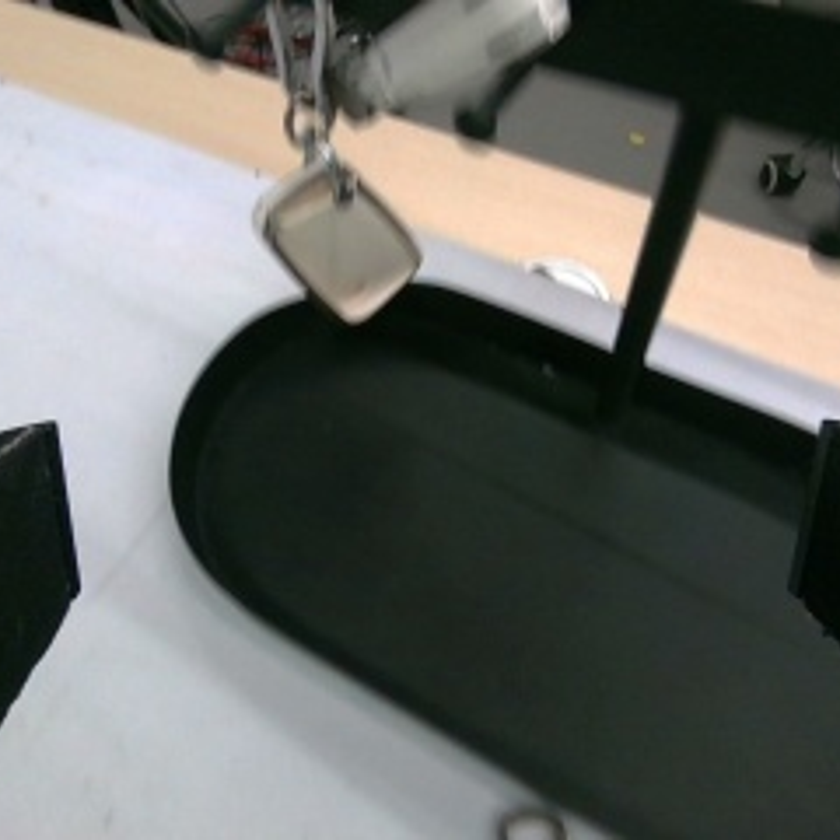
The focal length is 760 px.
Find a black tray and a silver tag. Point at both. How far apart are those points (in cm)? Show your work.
Black tray: at (523, 558), depth ≈ 28.8 cm
Silver tag: at (341, 243), depth ≈ 25.4 cm
Offset across the image ≈ 13.1 cm
Depth offset = 28.8 - 25.4 = 3.4 cm
Total distance = √(offset across the image² + depth offset²) = √(13.1² + 3.4²) = 13.5 cm
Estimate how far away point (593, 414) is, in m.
0.310
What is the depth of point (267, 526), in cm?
30.6
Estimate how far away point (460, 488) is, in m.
0.304
